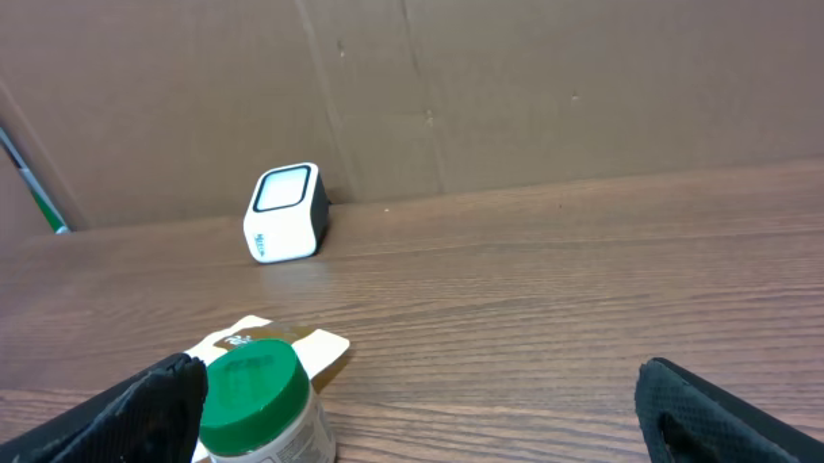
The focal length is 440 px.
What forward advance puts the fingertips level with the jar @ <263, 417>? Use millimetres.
96
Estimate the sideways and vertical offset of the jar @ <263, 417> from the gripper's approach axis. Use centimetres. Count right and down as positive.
(-8.9, 12.3)
